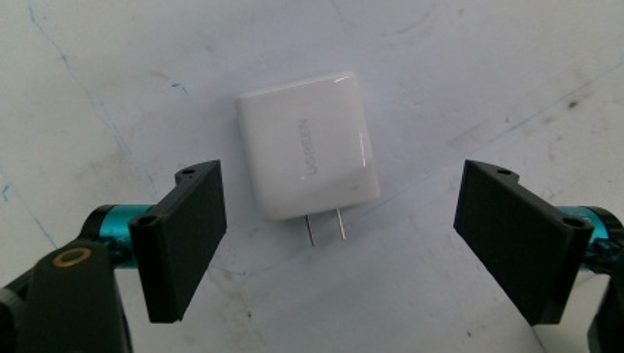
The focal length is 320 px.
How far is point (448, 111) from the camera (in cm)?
14.2
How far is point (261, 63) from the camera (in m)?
0.14
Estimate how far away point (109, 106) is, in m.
0.14
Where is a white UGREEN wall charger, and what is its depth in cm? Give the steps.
Pixel: (303, 133)
Opposite edges: (294, 82), (321, 210)
Size in the image = √((321 − 294)² + (210 − 82)²) = 131 px
Real size ≈ 4.7 cm
Depth = focal length × real size ÷ size in the image = 320 × 4.7 ÷ 131 = 11.5 cm
